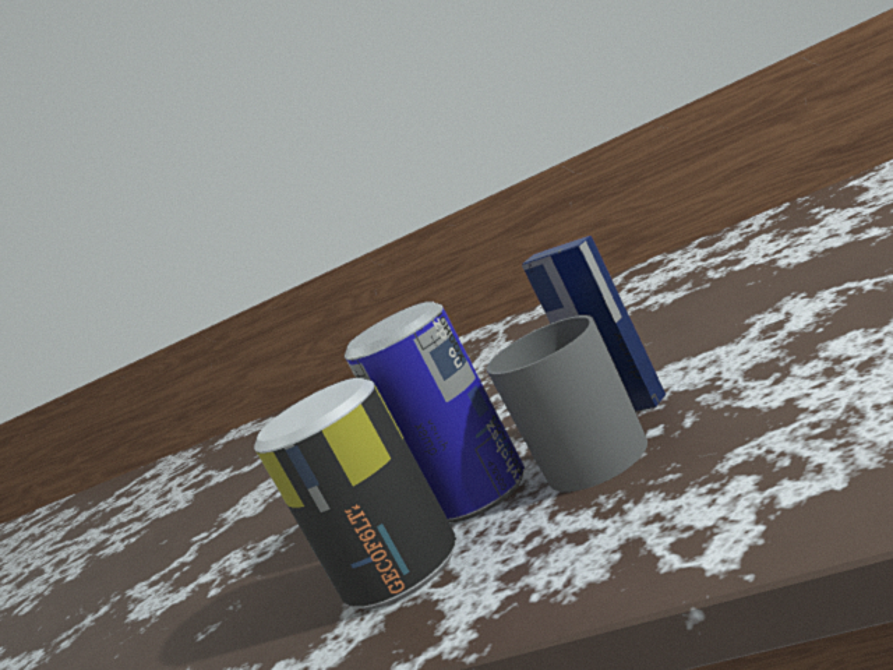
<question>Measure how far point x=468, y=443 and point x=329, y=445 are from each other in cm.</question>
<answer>9.9</answer>
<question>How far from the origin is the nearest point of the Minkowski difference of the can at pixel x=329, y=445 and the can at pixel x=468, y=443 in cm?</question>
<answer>0.8</answer>
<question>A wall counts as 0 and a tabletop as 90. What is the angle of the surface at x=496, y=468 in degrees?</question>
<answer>0</answer>
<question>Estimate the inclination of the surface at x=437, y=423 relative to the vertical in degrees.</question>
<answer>0</answer>
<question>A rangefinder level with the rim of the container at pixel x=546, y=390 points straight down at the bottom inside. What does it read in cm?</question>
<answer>7.7</answer>
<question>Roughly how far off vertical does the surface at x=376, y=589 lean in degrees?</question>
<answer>0</answer>
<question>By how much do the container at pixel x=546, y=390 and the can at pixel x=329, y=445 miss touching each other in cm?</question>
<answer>6.0</answer>
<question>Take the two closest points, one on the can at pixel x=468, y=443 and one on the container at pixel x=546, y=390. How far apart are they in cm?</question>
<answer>1.5</answer>
